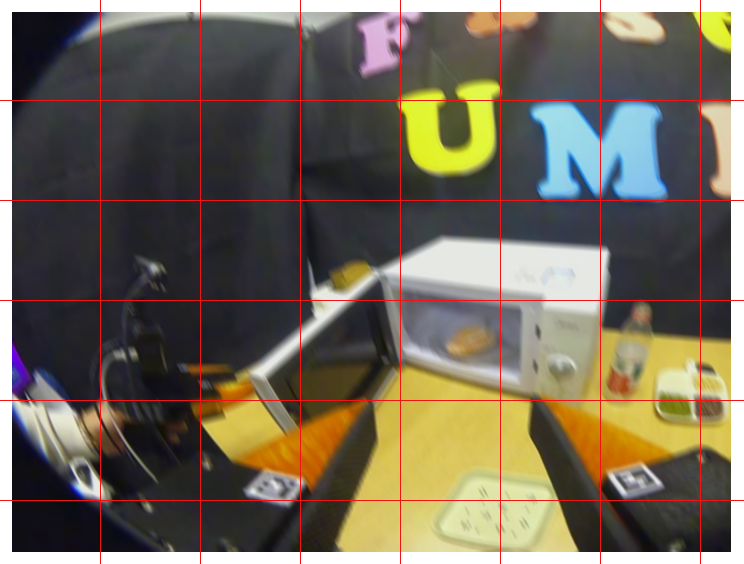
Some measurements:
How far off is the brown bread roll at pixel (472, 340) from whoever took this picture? 59.1 cm
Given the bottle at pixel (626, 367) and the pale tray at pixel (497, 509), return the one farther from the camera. The bottle
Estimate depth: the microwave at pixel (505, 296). 44.6 cm
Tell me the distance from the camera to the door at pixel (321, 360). 44.9 cm
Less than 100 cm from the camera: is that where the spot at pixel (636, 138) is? Yes
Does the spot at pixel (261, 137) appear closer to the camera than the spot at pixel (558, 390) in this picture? No
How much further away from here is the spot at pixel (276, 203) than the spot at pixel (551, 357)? 78.1 cm
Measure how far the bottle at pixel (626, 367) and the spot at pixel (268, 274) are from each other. 124.7 cm
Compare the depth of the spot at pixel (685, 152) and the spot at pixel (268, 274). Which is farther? The spot at pixel (268, 274)
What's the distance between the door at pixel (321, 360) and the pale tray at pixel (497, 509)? 35.0 cm
